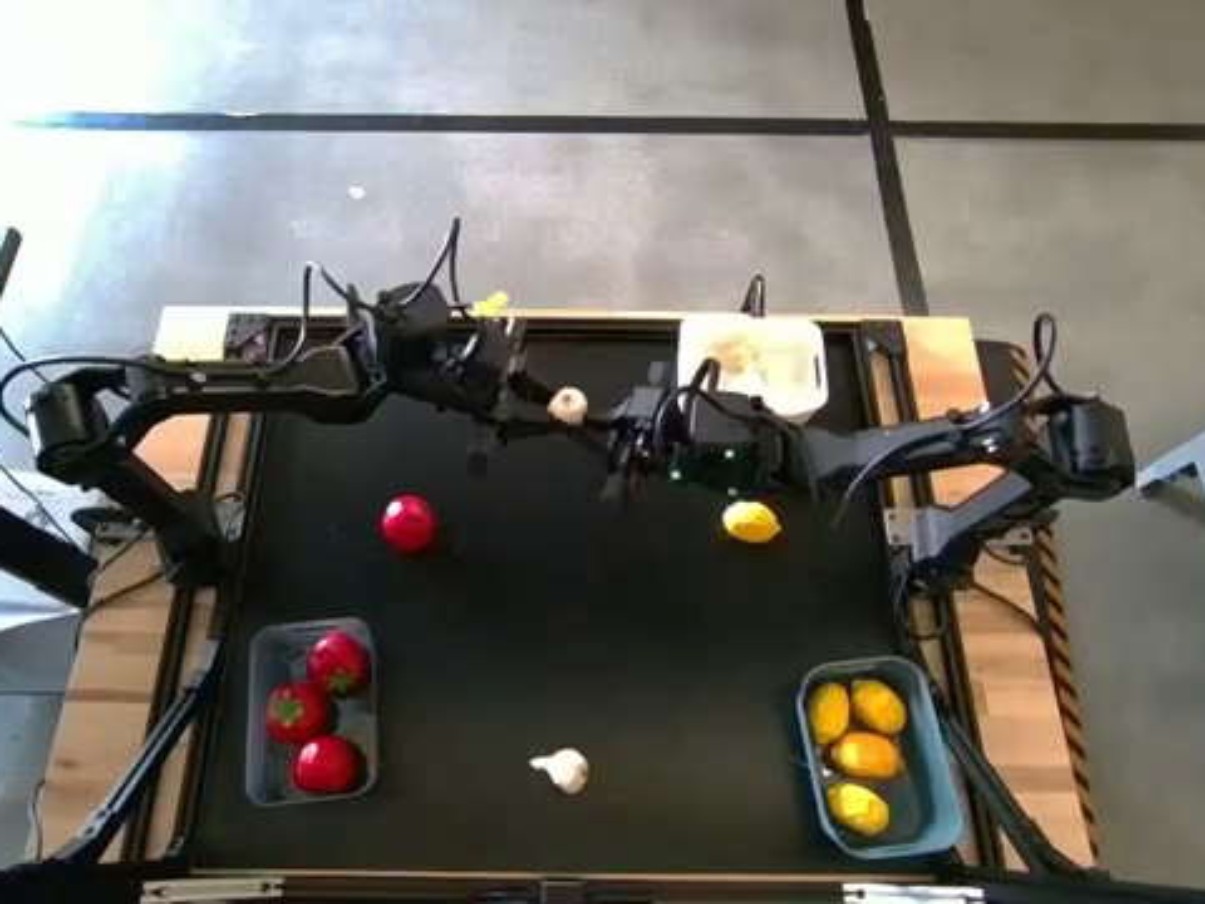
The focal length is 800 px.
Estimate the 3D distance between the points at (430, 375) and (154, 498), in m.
0.31
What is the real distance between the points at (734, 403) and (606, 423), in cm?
16.2
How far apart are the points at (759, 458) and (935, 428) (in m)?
0.16
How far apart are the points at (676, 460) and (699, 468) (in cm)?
2.4
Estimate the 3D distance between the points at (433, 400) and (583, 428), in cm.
16.3
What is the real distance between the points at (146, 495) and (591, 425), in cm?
46.4
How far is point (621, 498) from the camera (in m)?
0.80
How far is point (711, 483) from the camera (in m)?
0.81
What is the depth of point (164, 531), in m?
0.88
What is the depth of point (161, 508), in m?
0.84
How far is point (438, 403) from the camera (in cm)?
84.4
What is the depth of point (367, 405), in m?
0.81
